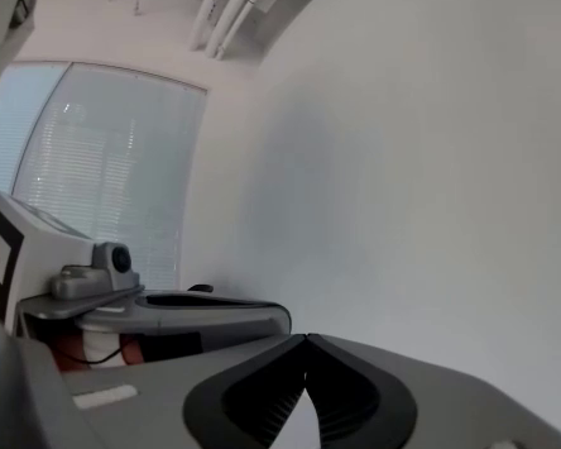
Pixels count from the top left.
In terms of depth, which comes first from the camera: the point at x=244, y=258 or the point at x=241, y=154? The point at x=244, y=258.
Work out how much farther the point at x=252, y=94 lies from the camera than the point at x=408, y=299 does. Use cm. 109.5 centimeters.
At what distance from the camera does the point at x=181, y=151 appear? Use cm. 125.3 centimeters.
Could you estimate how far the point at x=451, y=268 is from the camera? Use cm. 24.2 centimeters.
